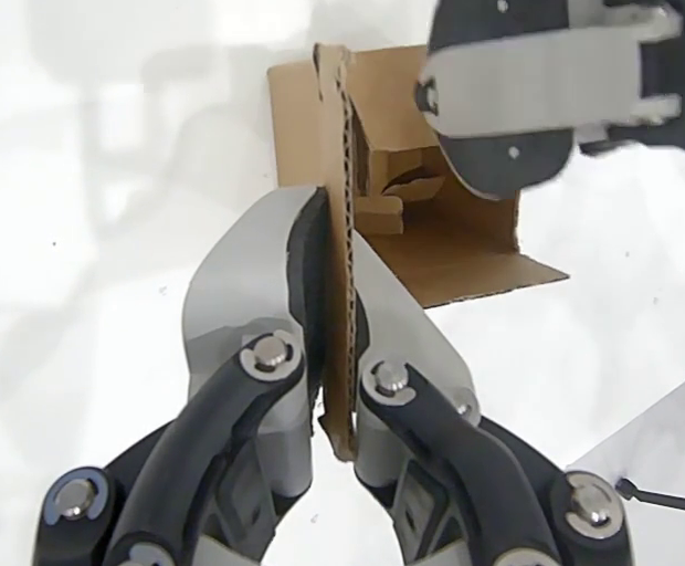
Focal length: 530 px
the spot at pixel (17, 28) z-depth (cm): 18.9
the spot at pixel (333, 265) z-depth (cm): 11.0
the spot at pixel (143, 56) z-depth (cm): 21.1
the spot at pixel (213, 167) z-depth (cm): 23.7
the spot at pixel (209, 360) z-depth (cm): 9.6
the spot at pixel (33, 39) z-depth (cm): 19.2
